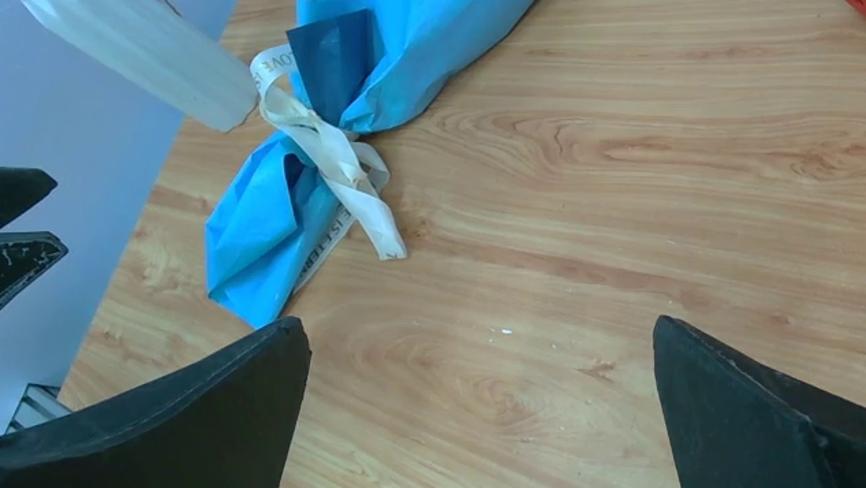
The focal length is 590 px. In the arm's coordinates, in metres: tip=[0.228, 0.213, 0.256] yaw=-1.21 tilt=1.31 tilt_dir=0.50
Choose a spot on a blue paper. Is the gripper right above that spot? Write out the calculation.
Blue paper: pixel (272, 216)
Where the gripper would land: (663, 430)
Error right in the picture ≈ -0.287 m
Error up in the picture ≈ 0.182 m
Picture right, in the arm's axes = (cos(yaw), sin(yaw)) = (cos(-1.21), sin(-1.21)) = (0.353, -0.936)
Picture up, in the arm's axes = (-sin(yaw), cos(yaw)) = (0.936, 0.353)
Move = error right × picture right + error up × picture up = -0.287 × (0.353, -0.936) + 0.182 × (0.936, 0.353) = (0.069, 0.333) m
Target = tip + move = (0.228, 0.213) + (0.069, 0.333) = (0.297, 0.546) m
Length of the move = √(0.069² + 0.333²) = 0.340 m
Lined up (within 0.02 m)? 0.340 ≥ 0.02, so no
